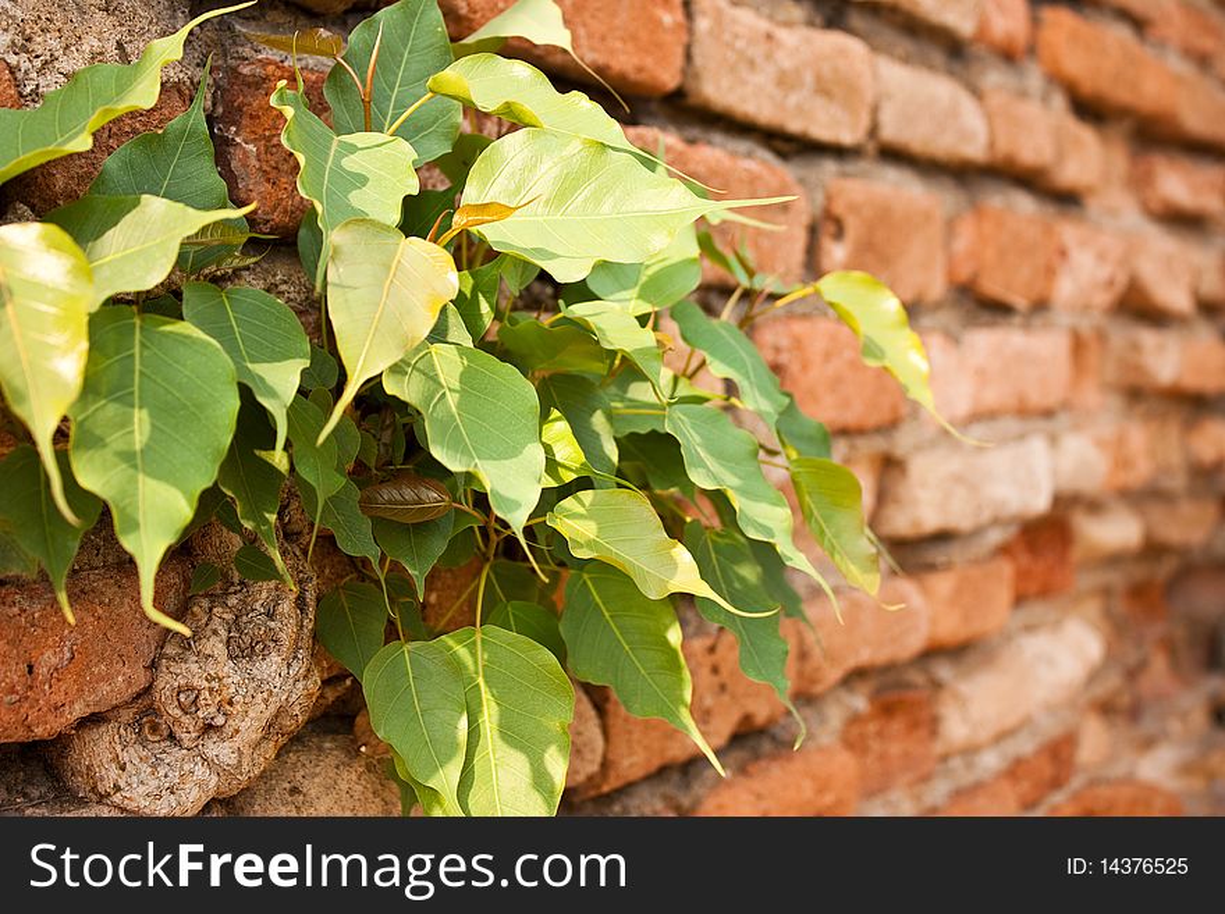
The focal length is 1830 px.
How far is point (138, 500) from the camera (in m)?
0.778
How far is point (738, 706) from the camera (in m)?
1.211
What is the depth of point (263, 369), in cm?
82.0
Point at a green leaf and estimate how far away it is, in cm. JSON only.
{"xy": [579, 203], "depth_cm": 87.2}
